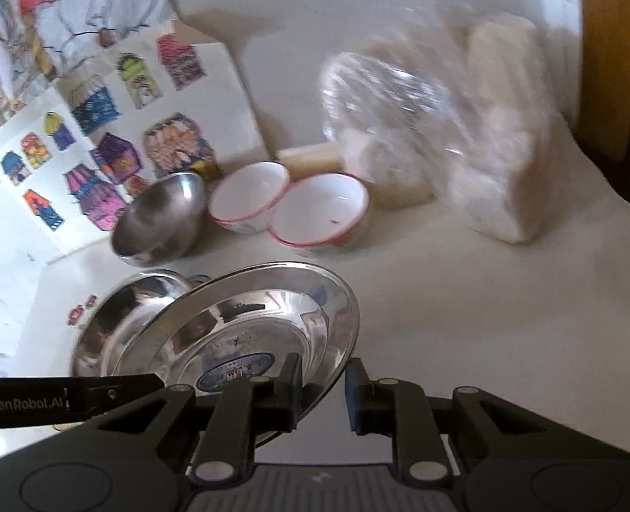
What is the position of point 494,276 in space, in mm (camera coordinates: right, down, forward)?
(137, 15, 255)

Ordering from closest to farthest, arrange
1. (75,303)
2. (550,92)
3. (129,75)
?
(550,92), (129,75), (75,303)

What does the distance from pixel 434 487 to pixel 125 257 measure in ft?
1.202

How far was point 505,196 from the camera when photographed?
8.55 inches

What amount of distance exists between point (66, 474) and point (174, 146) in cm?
40.4

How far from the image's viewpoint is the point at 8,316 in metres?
0.614

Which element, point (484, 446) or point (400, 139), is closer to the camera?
point (484, 446)

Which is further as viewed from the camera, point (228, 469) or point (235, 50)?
point (235, 50)

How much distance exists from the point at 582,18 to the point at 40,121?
1.960 feet

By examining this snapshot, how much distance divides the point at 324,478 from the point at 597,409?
0.223m

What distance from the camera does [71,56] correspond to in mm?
283

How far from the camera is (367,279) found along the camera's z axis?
0.294 m

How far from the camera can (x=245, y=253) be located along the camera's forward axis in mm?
359

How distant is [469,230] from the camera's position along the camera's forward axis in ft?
0.951

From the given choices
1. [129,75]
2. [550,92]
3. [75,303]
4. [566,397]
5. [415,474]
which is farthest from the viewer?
[75,303]

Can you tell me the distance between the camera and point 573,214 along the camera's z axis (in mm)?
260

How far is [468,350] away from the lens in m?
0.229

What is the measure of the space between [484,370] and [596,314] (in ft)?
0.325

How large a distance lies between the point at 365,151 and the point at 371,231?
7.2 cm

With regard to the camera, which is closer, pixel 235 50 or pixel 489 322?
pixel 489 322

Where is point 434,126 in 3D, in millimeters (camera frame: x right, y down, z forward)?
(86, -96, 246)

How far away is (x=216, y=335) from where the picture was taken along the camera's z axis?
0.668ft

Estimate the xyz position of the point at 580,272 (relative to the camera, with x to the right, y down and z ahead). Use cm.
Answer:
(20.5, 1.0, 22.8)
